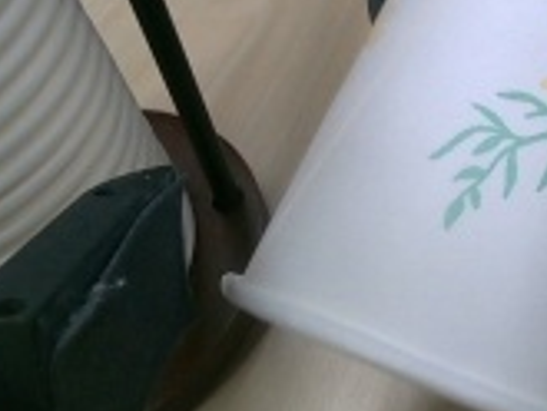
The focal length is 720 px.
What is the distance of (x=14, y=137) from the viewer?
0.13 meters

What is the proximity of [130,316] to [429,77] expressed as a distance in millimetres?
48

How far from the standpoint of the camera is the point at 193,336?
17.5 cm

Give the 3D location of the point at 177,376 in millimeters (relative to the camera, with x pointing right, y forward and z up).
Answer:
(-21, 171, -38)

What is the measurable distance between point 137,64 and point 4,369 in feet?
0.67

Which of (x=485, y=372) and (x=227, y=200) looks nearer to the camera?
(x=485, y=372)

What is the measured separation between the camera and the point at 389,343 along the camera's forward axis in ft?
0.27

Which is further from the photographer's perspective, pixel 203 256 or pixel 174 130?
pixel 174 130

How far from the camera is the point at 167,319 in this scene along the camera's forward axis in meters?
0.10

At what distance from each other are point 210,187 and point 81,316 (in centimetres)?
11.6

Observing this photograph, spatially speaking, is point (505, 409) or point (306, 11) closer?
point (505, 409)

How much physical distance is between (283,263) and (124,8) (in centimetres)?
21.4

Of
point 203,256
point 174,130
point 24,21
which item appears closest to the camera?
point 24,21

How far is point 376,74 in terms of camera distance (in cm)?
10.1

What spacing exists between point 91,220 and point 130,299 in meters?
0.01

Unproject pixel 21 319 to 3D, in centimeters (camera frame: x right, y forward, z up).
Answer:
(-2.1, 6.7, -1.0)

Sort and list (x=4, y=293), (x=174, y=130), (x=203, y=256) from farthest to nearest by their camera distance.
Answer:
(x=174, y=130) → (x=203, y=256) → (x=4, y=293)

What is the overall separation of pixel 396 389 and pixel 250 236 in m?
0.05

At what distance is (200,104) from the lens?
167 mm

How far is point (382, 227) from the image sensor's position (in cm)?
8.8

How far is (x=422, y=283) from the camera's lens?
3.27 inches

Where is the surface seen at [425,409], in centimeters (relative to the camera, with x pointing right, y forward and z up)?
(3.5, 16.4, -4.7)

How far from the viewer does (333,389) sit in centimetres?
17.2
